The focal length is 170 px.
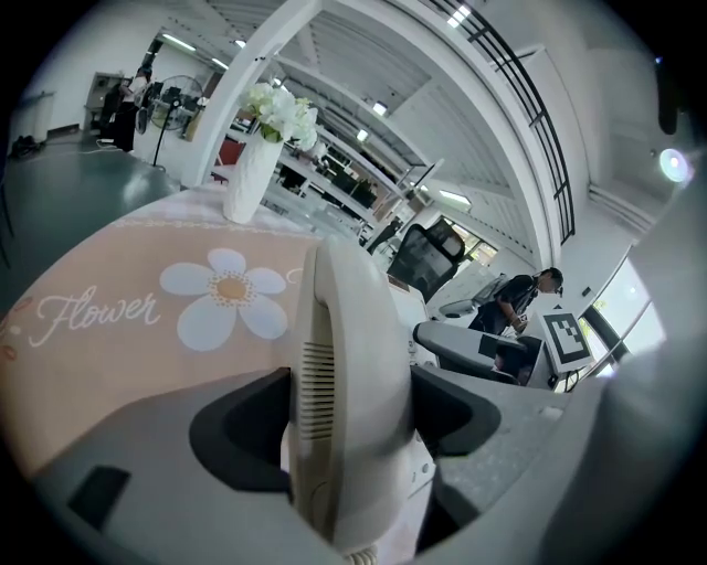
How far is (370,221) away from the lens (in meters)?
1.740

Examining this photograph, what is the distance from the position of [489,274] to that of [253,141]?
3.829 m

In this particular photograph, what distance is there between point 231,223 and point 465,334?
42.0 centimetres

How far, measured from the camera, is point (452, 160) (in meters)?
2.455

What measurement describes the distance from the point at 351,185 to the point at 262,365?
2469mm

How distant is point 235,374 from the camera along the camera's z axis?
14.0 cm

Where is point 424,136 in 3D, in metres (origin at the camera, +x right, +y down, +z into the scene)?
(1.392, -2.786, 2.372)

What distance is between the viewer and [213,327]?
15.5 cm

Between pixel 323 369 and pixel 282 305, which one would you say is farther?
pixel 282 305

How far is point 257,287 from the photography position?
0.235m

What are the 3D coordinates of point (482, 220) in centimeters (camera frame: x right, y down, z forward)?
(333.8, -161.9, 343.9)

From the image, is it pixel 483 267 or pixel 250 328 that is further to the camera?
pixel 483 267

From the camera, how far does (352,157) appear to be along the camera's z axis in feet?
4.427

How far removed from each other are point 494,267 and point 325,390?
4.235 metres

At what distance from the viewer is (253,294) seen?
22.1 cm

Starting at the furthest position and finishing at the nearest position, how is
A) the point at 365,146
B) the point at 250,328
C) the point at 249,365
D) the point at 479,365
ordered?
the point at 365,146
the point at 250,328
the point at 249,365
the point at 479,365

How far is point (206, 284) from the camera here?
17.9 cm

